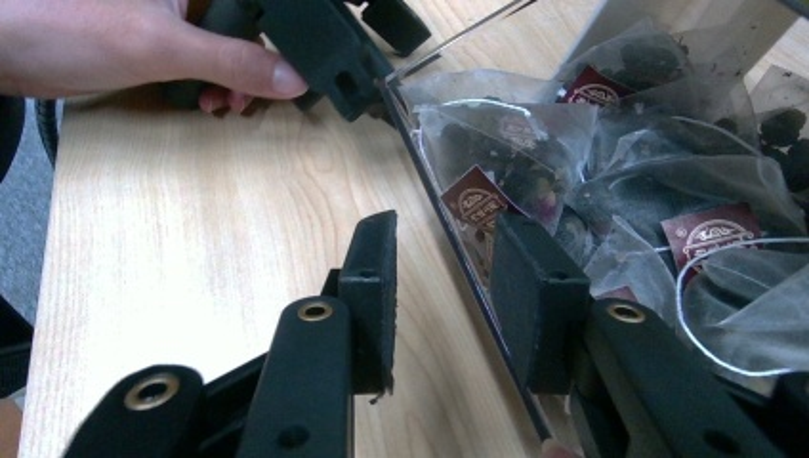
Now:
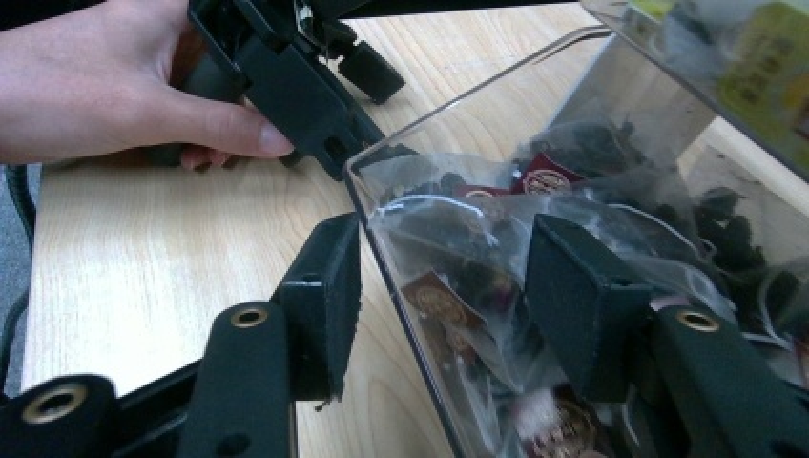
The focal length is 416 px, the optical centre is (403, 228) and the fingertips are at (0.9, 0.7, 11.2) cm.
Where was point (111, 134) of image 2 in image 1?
[124, 65]
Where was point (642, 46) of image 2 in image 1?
out of view
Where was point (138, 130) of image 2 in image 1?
[150, 62]
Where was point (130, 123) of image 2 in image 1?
[142, 53]
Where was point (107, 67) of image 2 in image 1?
out of view
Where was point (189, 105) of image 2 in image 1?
[202, 39]
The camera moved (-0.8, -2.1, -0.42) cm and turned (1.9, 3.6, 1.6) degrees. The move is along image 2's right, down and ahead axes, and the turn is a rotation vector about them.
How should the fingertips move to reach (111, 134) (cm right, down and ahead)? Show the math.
In image 1: (124, 65)
Lens distortion: small
With the camera's turn undone = (124, 65) rotated by (-1.9, -3.6, -1.6) degrees = (84, 82)
Parallax in y = 82 − 134 = -52 px
Pixels from centre = 82 − 228 = -146 px
Depth = (focal length × move down − pixels from centre × move ahead) ÷ parallax = (416 × (-2.1) − (-146) × (-0.42)) ÷ (-52) = (-873.6 − 61.32) ÷ (-52) = -934.92 ÷ (-52) = 18.0 cm
Right of the camera ≈ -12.8 cm
Down from the camera ≈ -4.1 cm
Offset = (right, down, depth) − fingertips = (-12.8, -4.1, 18.0) − (0.9, 0.7, 11.2) = (-13.7, -4.8, 6.8) cm
Between the fingers? no
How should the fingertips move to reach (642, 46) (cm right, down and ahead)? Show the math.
In image 1: out of view, so can't triangulate
Depth ≈ 10.4 cm
Right of the camera = (x − centre x) × depth ÷ focal length = (642 − 403) × 10.4 ÷ 416 = 6.0 cm
Down from the camera = (y − centre y) × depth ÷ focal length = (46 − 228) × 10.4 ÷ 416 = -4.5 cm
Offset = (right, down, depth) − fingertips = (6.0, -4.5, 10.4) − (0.9, 0.7, 11.2) = (5.1, -5.2, -0.8) cm
Between the fingers? no
